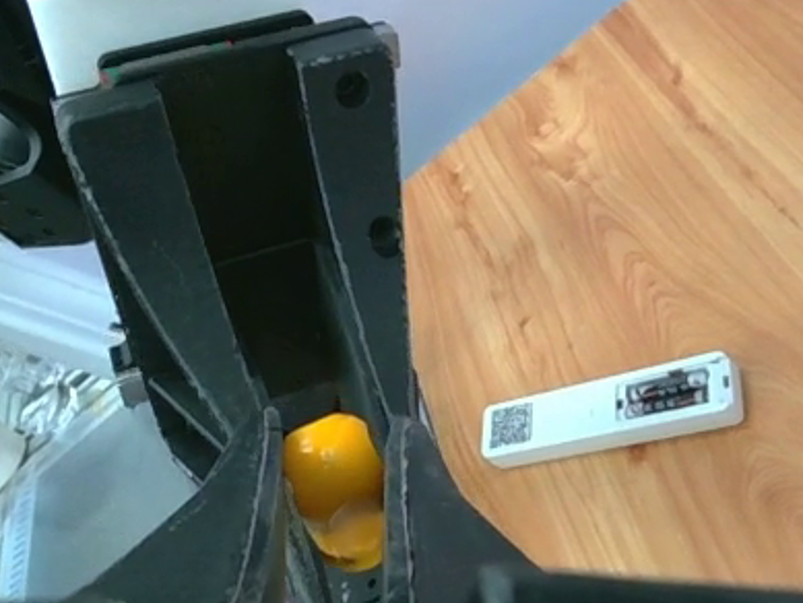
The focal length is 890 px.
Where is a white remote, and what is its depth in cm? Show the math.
Position in the image: (671, 399)
Edges: (481, 437), (740, 385)
Size in pixels = √((740 - 481)² + (437 - 385)²) = 264 px
Actual size ≈ 15.1 cm
Depth = focal length × actual size / size in pixels = 890 × 15.1 / 264 = 50.9 cm
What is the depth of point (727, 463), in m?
0.45
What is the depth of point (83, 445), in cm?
91.6
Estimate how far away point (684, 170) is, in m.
0.56
